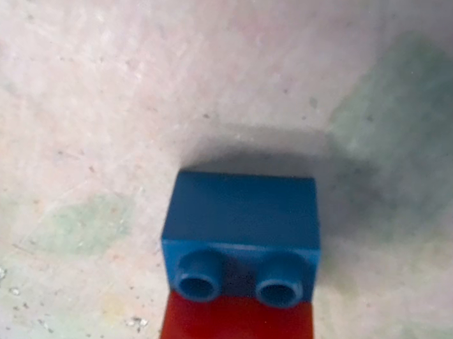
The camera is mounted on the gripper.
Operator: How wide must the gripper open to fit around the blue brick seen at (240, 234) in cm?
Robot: 3.1 cm
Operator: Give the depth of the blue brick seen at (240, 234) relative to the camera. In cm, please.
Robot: 8.6 cm
